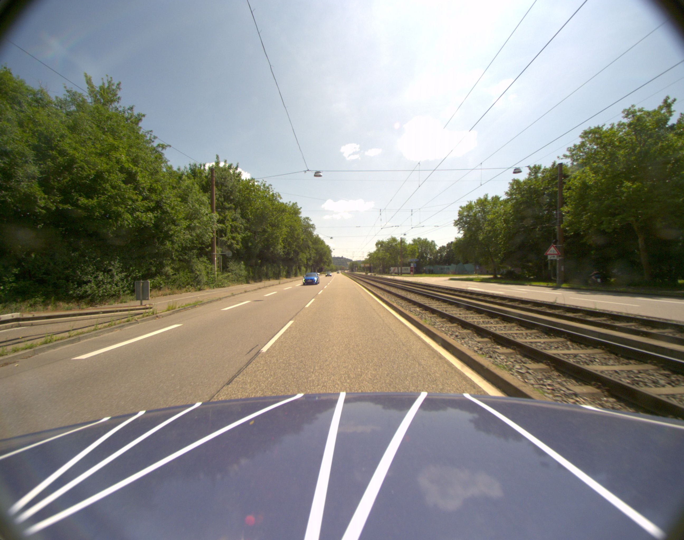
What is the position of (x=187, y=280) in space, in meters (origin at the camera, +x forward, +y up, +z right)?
(18.11, -0.58, -11.75)

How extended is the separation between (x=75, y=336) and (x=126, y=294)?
6.84m

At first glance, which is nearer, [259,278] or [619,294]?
[619,294]

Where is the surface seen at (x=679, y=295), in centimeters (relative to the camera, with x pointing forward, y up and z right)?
(1386, -135, 1941)

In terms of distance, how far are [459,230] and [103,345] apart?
161 feet

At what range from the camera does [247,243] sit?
98.9 feet

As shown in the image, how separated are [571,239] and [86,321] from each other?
127ft

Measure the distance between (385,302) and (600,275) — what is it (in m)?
24.6

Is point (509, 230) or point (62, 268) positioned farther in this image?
point (509, 230)

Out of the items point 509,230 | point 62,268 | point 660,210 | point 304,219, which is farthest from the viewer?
point 304,219

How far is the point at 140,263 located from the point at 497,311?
18004 mm

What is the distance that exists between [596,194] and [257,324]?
2699 cm

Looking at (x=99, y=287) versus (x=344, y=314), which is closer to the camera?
(x=344, y=314)

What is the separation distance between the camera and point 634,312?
908 cm

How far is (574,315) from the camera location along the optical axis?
7836mm

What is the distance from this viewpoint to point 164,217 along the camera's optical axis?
13739 mm

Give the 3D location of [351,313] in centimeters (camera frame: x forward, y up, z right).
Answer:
(916, -157, 29)

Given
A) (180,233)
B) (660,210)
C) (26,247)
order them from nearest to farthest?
(26,247)
(180,233)
(660,210)

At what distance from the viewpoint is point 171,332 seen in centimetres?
724

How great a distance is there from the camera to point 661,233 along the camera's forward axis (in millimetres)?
23611

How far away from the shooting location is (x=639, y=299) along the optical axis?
13.2 metres

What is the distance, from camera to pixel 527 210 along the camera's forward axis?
1216 inches

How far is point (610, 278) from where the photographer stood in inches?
967
